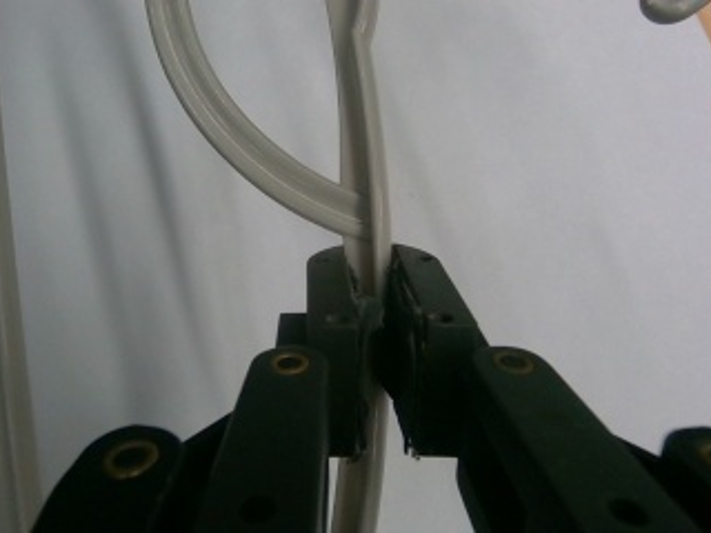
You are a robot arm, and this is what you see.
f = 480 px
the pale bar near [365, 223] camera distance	89 millimeters
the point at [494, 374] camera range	66 millimeters
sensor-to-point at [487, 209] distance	280 millimeters
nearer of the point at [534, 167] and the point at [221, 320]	the point at [221, 320]
